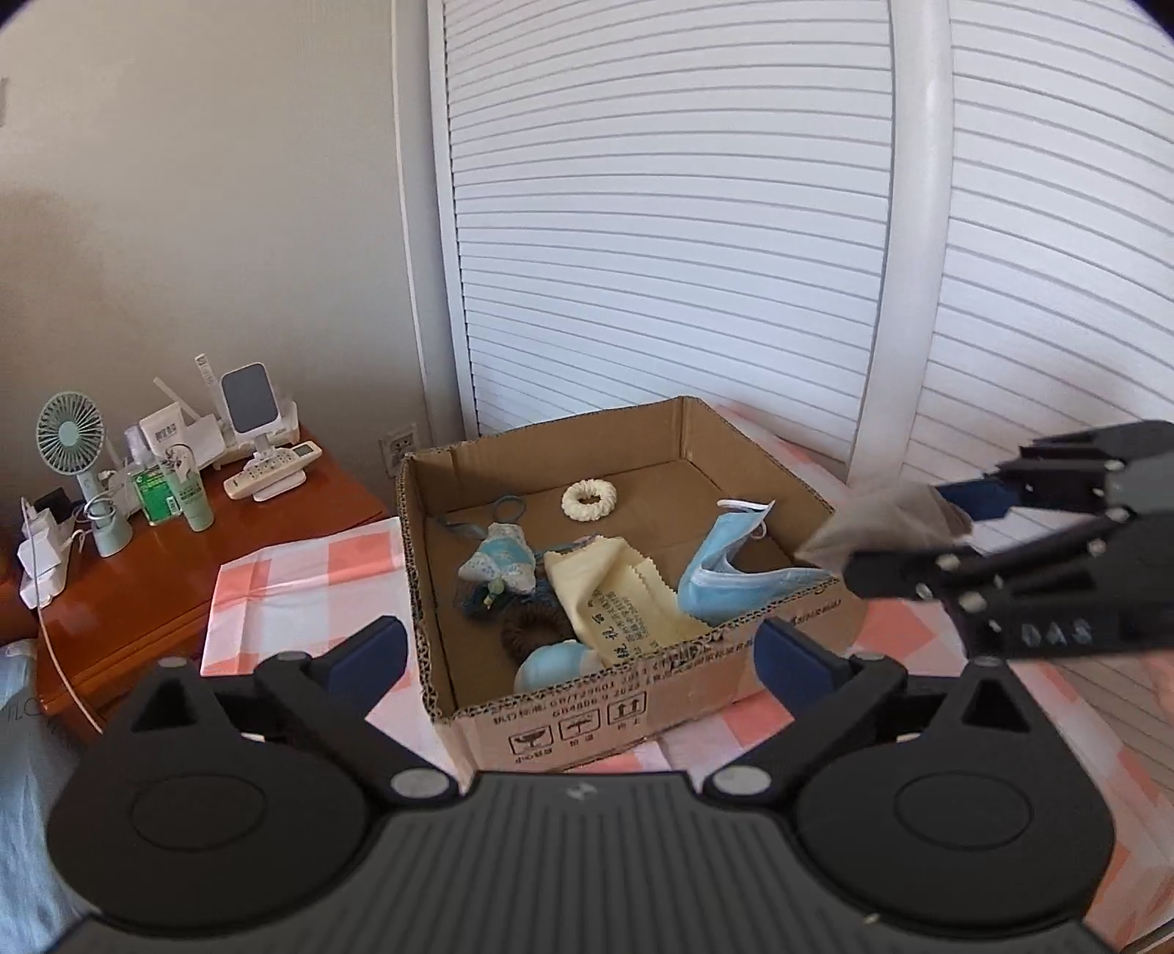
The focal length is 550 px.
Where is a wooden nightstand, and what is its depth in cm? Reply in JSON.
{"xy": [146, 558], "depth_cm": 50.3}
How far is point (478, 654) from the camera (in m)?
0.315
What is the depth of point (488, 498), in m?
0.454
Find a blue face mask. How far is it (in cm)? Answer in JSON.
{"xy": [723, 569], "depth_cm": 30.3}
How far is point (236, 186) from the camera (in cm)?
62.0
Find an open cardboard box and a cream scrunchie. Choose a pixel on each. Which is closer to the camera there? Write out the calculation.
Open cardboard box: pixel (638, 715), depth ≈ 25.8 cm
Cream scrunchie: pixel (588, 500), depth ≈ 45.0 cm
Depths: 25.8 < 45.0
Closer to the camera: open cardboard box
